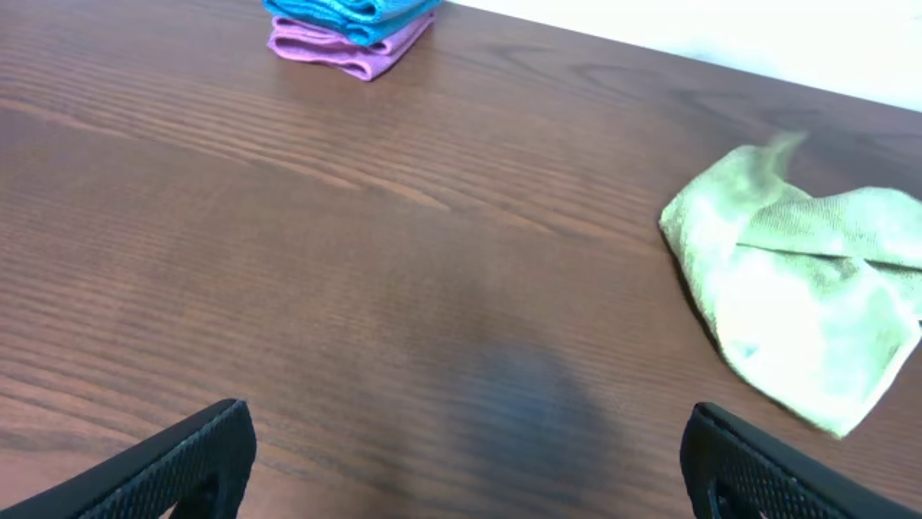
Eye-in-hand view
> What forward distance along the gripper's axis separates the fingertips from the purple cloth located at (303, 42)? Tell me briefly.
37.7 centimeters ahead.
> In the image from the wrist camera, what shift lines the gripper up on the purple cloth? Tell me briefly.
Translate 14.1 centimeters left and 6.4 centimeters up.
